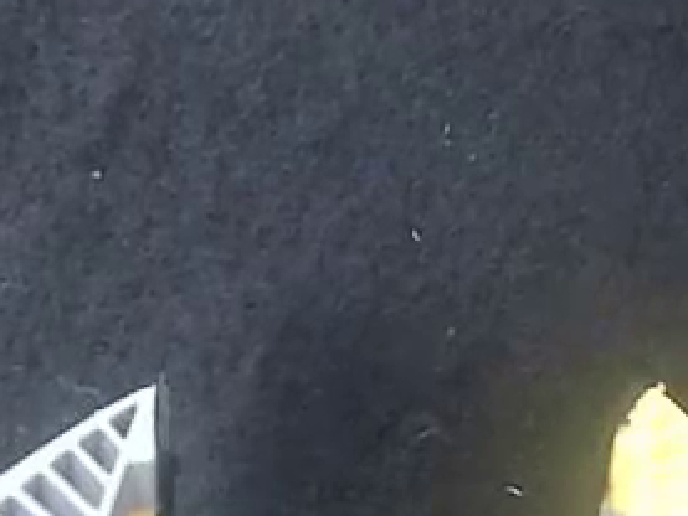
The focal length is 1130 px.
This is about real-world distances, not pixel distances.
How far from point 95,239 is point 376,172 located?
0.122 feet

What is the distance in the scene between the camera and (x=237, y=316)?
145mm

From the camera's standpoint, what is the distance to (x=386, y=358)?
14.7 centimetres

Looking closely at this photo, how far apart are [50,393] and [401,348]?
0.04 metres

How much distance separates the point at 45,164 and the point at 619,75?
0.248 ft

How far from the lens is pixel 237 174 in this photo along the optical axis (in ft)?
0.48

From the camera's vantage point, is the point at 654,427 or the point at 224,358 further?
the point at 224,358

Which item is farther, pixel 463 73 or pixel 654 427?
pixel 463 73

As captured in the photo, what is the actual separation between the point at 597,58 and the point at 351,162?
3.5cm

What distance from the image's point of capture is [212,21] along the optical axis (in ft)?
0.48

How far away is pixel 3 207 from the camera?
0.14 metres

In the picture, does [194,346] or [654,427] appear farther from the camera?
[194,346]

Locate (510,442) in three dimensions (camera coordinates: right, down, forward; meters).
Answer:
(0.022, 0.024, 0.148)

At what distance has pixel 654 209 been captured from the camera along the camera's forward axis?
0.15 metres

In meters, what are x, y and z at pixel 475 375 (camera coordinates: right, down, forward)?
(0.017, 0.015, 0.148)

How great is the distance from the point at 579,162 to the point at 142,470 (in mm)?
71

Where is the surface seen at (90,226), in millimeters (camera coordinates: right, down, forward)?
(-33, -4, 144)

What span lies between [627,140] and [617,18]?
0.052 feet

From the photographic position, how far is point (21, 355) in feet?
0.47

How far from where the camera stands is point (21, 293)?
143 millimetres

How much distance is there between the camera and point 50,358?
14.3 centimetres
